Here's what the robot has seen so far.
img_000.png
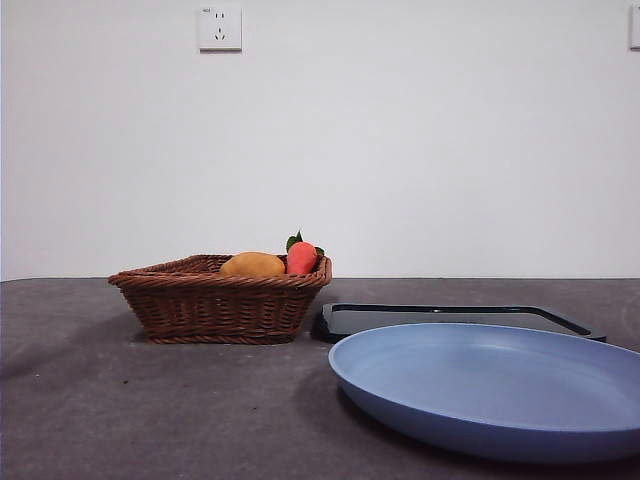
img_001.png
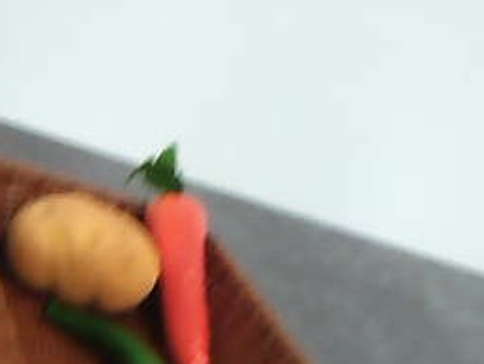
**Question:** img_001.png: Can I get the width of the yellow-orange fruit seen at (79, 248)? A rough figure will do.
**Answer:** 66 millimetres.

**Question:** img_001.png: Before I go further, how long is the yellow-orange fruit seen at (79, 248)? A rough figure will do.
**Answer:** 93 millimetres.

